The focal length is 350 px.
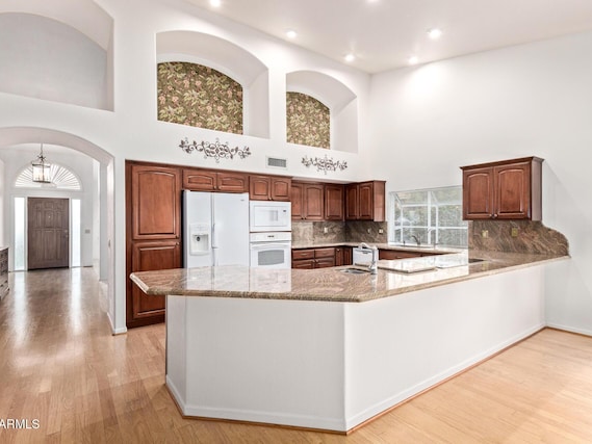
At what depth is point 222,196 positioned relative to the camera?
15.8 ft

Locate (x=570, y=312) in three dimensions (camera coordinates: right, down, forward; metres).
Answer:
(3.37, 1.11, 4.28)

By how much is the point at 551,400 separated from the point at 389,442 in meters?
1.41

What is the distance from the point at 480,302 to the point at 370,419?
1.66 m

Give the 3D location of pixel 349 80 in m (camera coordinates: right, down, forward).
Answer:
(0.96, -2.56, 6.33)

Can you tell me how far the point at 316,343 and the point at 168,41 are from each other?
4511 millimetres

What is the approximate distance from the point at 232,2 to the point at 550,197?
15.4 ft

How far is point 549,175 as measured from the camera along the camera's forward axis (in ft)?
14.4

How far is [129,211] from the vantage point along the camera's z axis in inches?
165

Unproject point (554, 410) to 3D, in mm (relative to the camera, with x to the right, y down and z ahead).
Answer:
(1786, 1303, 2415)

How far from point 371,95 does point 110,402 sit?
6185 mm

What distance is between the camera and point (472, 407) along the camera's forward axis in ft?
8.03

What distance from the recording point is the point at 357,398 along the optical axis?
2.19 m

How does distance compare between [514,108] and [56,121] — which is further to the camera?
[514,108]

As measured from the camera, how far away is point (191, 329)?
226 cm

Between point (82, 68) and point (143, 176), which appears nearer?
point (143, 176)

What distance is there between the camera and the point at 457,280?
2.53 m

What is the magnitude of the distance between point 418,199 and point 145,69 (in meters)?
4.61

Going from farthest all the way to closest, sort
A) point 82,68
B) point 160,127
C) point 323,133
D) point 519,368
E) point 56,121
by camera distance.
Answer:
1. point 323,133
2. point 82,68
3. point 160,127
4. point 56,121
5. point 519,368

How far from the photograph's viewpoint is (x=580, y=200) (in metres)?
4.16

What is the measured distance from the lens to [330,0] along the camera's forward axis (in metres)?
4.24

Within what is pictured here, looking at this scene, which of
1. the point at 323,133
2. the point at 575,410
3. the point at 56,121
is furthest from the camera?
the point at 323,133

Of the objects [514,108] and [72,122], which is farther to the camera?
[514,108]
